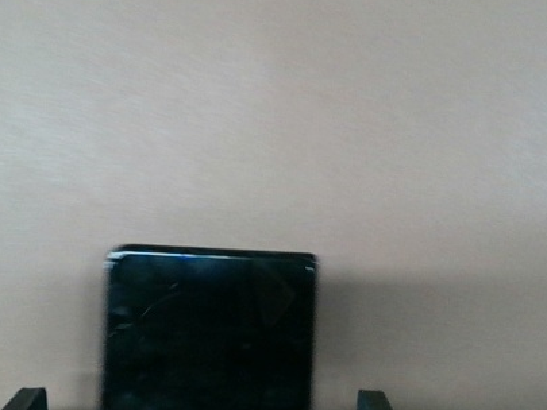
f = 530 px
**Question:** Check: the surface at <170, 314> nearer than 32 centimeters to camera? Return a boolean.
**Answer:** true

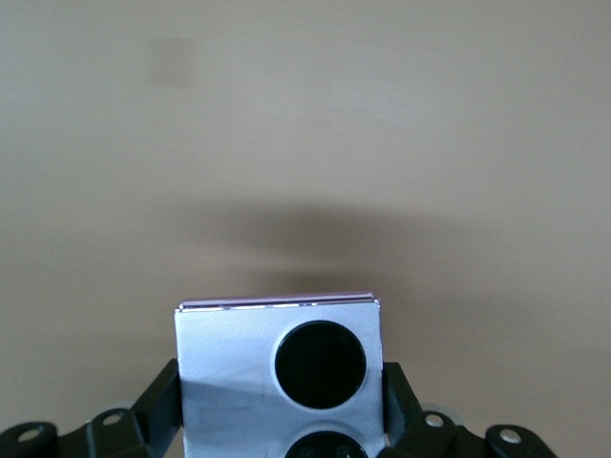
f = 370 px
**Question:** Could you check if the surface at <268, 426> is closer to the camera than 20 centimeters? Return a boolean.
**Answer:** true

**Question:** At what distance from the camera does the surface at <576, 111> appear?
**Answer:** That's 22.8 centimeters.

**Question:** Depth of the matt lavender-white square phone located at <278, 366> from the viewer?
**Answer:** Depth: 12.7 centimeters.

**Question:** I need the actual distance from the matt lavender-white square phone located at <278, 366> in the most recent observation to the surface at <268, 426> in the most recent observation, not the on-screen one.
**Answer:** Just about 2.2 centimeters.

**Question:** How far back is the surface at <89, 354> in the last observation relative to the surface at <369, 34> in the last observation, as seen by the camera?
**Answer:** Close to 5.5 centimeters.

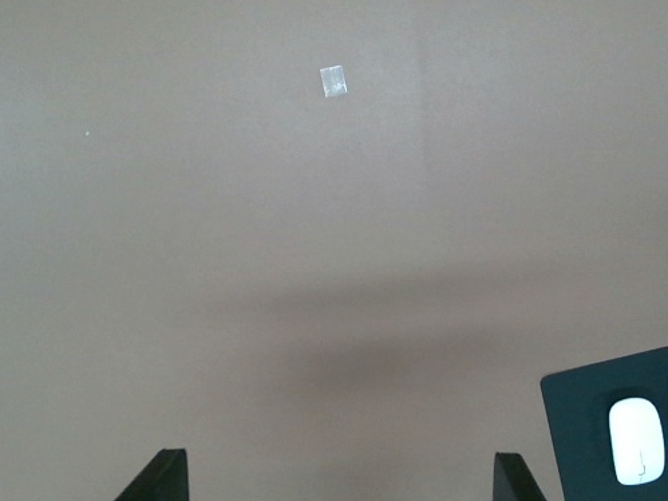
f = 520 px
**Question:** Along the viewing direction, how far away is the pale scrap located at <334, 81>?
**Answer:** 56.3 centimeters, roughly.

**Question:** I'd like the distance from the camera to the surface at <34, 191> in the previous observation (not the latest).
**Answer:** It's 26.1 centimeters away.

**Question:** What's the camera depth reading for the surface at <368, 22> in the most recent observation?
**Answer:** 54.9 centimeters.

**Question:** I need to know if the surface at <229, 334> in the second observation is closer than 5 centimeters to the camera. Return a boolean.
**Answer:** false

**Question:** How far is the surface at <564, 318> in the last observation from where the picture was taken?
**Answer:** The camera is 57.7 centimeters from the surface at <564, 318> in the last observation.

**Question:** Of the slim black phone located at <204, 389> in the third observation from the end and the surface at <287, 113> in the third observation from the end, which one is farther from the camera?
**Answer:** That would be the surface at <287, 113> in the third observation from the end.

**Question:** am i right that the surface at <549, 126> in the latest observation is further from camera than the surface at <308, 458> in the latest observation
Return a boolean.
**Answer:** false

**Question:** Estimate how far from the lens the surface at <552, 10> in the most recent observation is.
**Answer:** Its depth is about 52.7 centimeters.

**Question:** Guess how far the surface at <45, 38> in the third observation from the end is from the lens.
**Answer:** Roughly 17.8 centimeters.

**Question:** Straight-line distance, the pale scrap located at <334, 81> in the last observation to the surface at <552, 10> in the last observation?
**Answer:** It comes to 23.9 centimeters.

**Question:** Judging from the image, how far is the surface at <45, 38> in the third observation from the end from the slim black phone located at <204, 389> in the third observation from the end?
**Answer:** approx 13.1 centimeters

